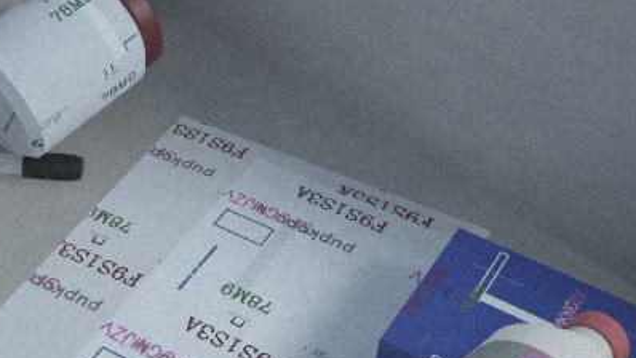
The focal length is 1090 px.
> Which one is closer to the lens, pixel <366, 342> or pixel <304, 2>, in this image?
pixel <366, 342>
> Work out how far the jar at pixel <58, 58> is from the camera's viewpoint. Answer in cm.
60 cm
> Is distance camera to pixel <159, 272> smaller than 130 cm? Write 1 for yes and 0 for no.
1
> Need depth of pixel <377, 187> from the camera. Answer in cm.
67 cm
